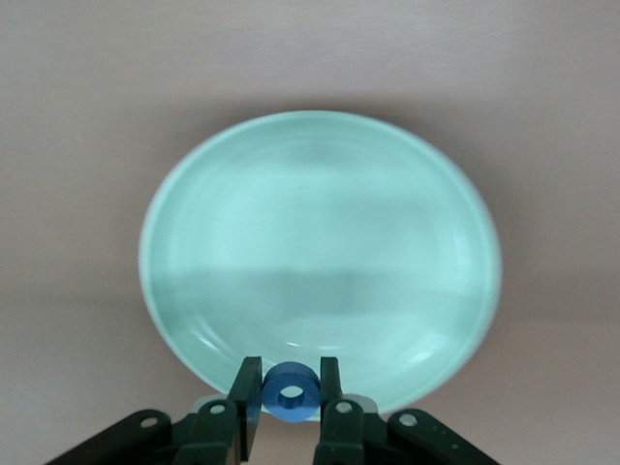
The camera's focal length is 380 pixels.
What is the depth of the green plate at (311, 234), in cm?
20.5
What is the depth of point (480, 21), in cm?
17.9
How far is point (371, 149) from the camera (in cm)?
19.4
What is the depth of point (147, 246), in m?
0.205
